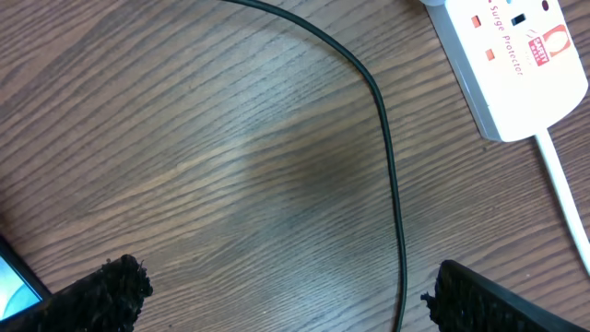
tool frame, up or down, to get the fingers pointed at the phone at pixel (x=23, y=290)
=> It's down in the gripper's frame.
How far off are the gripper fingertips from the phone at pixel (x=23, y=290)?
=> About 27.9 cm from the phone at pixel (x=23, y=290).
